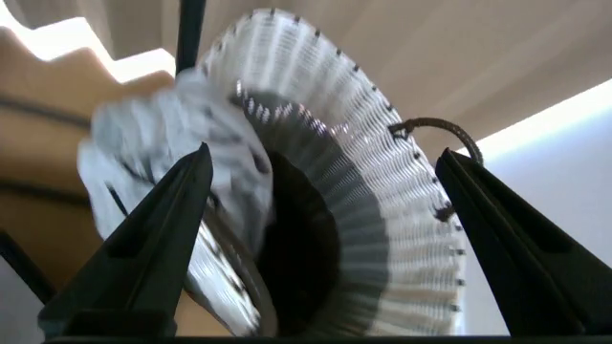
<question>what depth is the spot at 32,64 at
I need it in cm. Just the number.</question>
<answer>65</answer>
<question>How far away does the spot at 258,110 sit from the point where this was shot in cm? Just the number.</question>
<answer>58</answer>
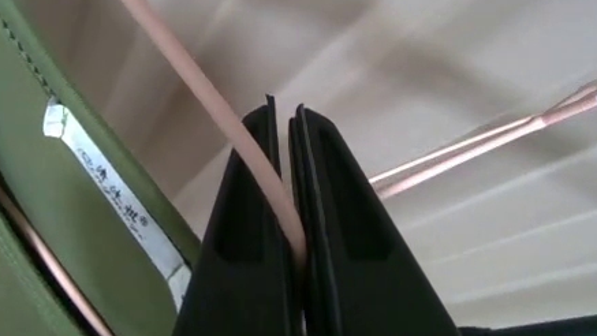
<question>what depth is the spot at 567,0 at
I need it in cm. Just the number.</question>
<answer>43</answer>
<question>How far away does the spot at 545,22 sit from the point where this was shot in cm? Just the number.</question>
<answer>45</answer>
